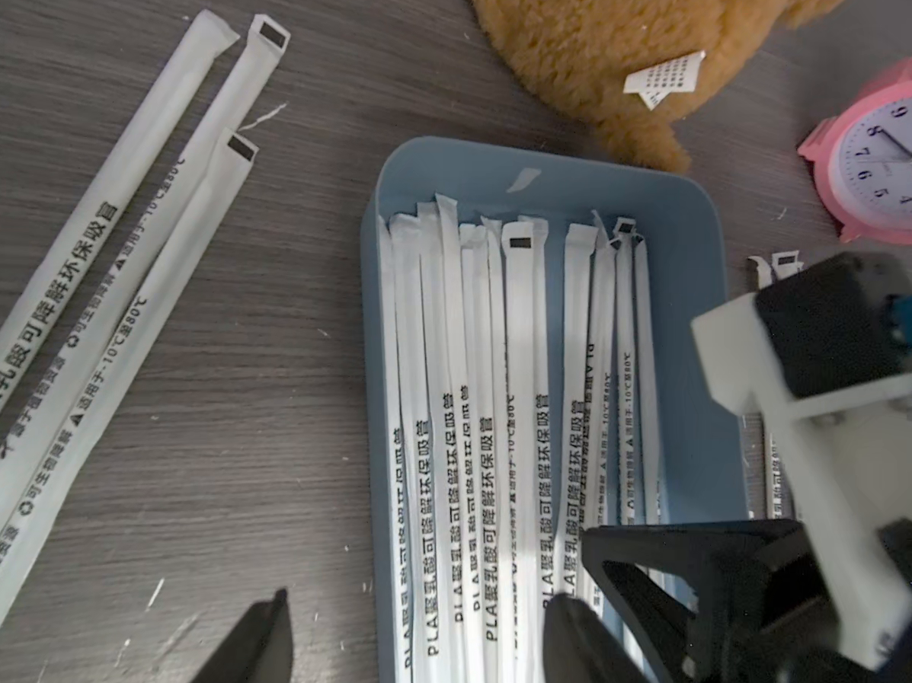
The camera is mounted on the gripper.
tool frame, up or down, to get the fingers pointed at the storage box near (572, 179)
up
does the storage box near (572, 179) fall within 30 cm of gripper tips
yes
